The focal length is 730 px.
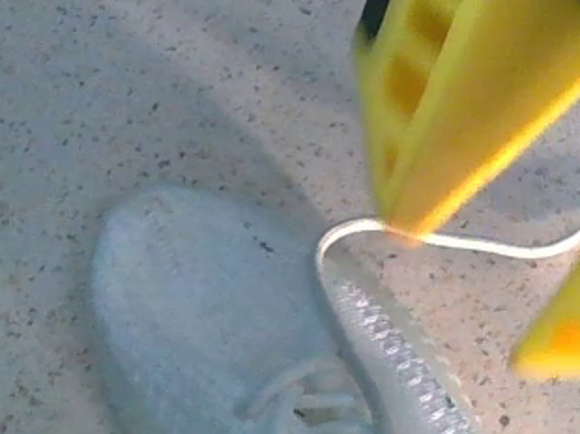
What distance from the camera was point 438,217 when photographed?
14.9cm

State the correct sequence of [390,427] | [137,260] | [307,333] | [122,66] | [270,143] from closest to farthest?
[390,427] → [307,333] → [137,260] → [270,143] → [122,66]

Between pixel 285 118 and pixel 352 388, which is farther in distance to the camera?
pixel 285 118

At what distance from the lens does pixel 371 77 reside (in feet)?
0.455

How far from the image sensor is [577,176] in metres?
0.289

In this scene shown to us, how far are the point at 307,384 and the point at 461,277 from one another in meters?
0.091

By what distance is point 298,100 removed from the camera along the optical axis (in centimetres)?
31.2

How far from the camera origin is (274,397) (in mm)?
200

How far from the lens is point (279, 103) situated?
0.311 m

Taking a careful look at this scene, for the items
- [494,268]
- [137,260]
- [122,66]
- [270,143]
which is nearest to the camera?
[137,260]

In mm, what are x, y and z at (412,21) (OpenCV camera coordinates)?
(22, -34, 131)

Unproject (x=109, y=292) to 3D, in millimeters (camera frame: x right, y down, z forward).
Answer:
(-55, 24, 236)

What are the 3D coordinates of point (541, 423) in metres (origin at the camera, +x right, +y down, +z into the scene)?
(0.087, 0.072, 0.239)

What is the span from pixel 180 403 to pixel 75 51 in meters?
0.175

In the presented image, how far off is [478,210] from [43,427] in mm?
174

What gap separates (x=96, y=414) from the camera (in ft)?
0.815

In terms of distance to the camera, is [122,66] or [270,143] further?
[122,66]

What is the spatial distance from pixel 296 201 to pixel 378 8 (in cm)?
15.6

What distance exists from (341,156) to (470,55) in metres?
0.175

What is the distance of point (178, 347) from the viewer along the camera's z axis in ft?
0.739

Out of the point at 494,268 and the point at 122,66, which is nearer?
the point at 494,268

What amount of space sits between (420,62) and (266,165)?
167 mm

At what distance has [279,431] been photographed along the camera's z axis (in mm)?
192
